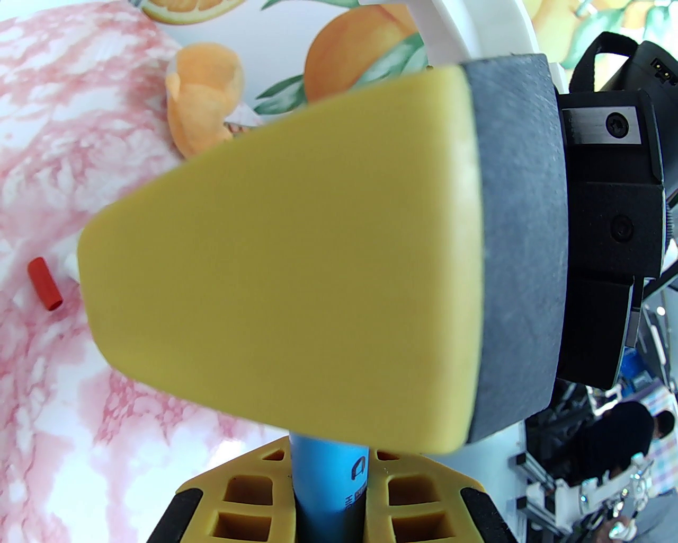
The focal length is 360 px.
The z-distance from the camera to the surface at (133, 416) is 0.207 meters.
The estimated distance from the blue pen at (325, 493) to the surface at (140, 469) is 0.211 meters.
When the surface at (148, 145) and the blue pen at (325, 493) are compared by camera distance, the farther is the surface at (148, 145).
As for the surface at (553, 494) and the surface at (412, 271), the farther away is the surface at (553, 494).
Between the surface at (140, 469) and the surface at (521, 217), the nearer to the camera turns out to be the surface at (521, 217).
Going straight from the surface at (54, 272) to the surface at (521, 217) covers 0.287 meters.
